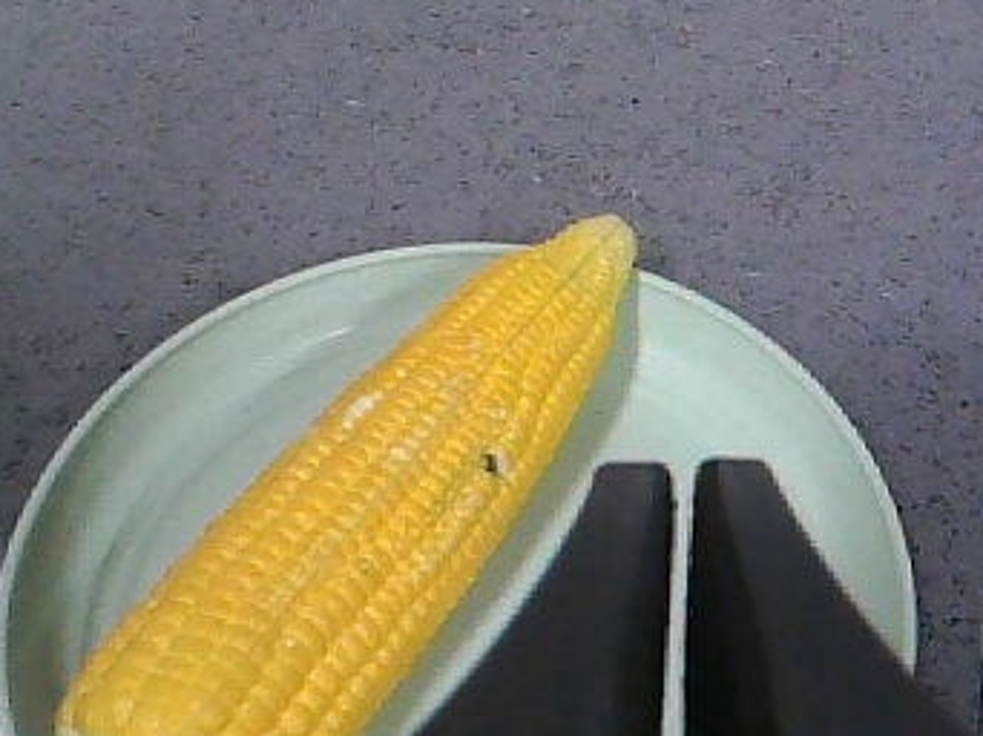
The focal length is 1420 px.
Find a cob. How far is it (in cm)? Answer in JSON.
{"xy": [217, 708], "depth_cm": 26.0}
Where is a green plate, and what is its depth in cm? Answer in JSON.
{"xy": [697, 386], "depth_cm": 37.7}
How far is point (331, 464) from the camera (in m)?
0.297
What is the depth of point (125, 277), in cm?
39.7
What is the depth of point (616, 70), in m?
0.498
